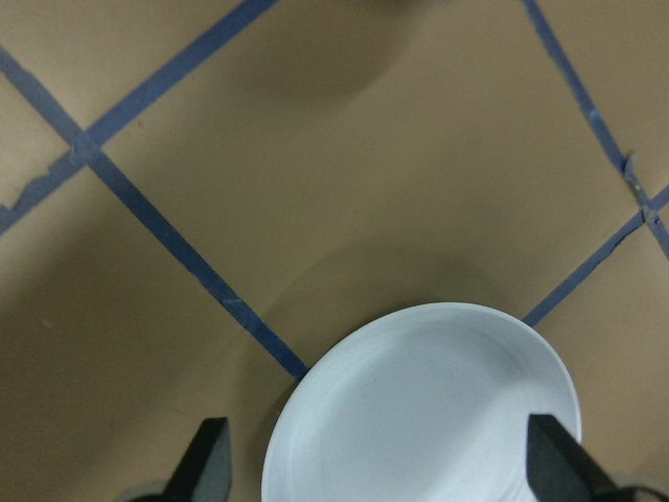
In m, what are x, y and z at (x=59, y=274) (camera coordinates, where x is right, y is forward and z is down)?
(-0.139, 0.242, 0.011)

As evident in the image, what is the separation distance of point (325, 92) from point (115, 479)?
0.240 m

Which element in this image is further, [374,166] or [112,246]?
[374,166]

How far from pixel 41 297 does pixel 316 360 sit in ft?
0.482

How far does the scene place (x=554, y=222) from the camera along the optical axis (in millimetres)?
306

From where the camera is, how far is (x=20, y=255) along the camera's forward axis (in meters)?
0.237

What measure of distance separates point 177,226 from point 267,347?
8.3cm

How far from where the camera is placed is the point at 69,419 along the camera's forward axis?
25.4 cm

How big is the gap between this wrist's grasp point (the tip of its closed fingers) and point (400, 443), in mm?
157

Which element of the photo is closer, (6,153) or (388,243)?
(6,153)

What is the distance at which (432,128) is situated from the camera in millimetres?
277

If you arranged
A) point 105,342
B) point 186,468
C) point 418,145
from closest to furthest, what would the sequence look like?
point 186,468
point 105,342
point 418,145

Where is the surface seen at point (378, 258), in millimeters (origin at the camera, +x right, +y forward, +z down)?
(24, 282, 3)

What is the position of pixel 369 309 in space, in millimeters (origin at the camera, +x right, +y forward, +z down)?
(19, 285, 33)

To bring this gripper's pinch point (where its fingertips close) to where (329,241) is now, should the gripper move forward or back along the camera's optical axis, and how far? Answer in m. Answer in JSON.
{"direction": "forward", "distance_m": 0.113}

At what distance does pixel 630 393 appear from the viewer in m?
0.343

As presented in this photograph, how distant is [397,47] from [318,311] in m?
0.153

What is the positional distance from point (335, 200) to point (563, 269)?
0.159 m

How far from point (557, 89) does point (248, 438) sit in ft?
0.907

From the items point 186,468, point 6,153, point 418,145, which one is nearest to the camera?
point 186,468

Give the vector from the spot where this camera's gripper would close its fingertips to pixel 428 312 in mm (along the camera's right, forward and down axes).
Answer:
(37, 104, -25)

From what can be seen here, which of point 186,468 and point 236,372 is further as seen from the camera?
point 236,372

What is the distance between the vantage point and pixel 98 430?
0.259m

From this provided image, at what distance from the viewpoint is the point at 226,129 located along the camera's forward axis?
0.823ft

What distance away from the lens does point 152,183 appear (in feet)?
0.808

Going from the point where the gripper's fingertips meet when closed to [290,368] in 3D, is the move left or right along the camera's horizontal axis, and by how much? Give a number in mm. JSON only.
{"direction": "left", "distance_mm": 39}

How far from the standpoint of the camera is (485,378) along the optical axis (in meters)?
0.308
